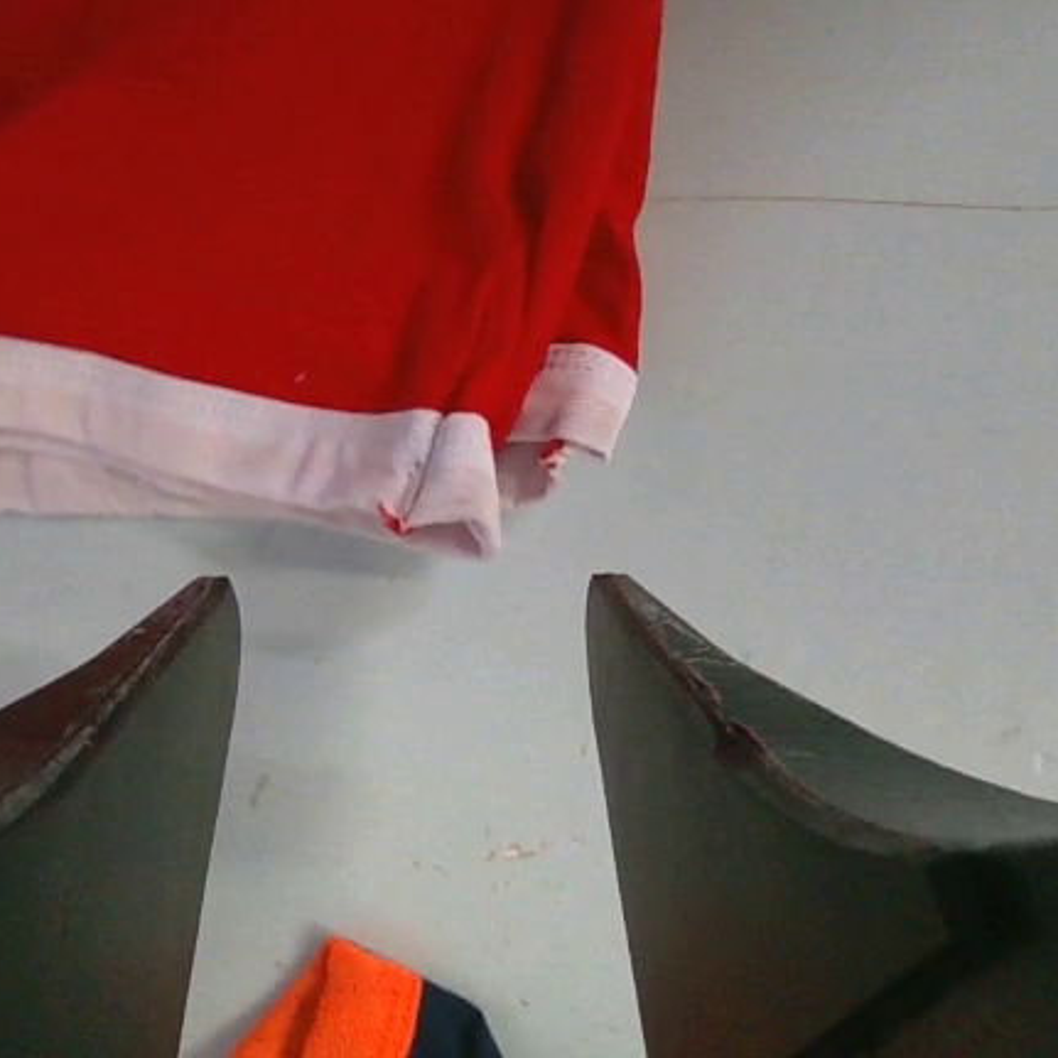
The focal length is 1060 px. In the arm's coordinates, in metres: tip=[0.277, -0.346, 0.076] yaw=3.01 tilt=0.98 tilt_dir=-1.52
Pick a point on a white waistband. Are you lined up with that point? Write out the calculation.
White waistband: at (82, 408)
Spot straight below the gripper: (499, 592)
Gap right in the picture ~ -0.080 m
Gap up in the picture ~ 0.037 m
Picture right, in the arm's axes = (cos(yaw), sin(yaw)) = (cos(3.01), sin(3.01)) = (-0.991, 0.131)
Picture up, in the arm's axes = (-sin(yaw), cos(yaw)) = (-0.131, -0.991)
Move = gap right * picture right + gap up * picture up = -0.080 * (-0.991, 0.131) + 0.037 * (-0.131, -0.991) = (0.074, -0.047) m
Target = tip + move = (0.277, -0.346) + (0.074, -0.047) = (0.351, -0.393) m
Distance to move = sqrt(0.074**2 + (-0.047)**2) = 0.088 m
Lined up (within 0.02 m)? 0.088 >= 0.02, so no
